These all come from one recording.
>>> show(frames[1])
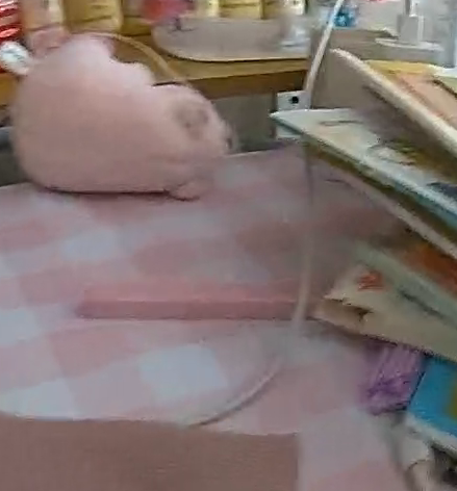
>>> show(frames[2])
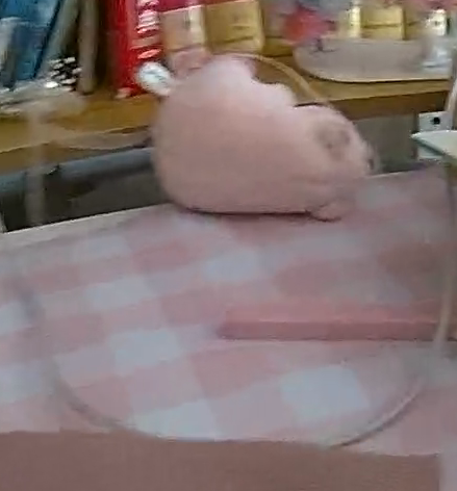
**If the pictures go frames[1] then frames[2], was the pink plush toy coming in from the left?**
yes

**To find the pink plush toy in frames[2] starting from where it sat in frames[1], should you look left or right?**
right

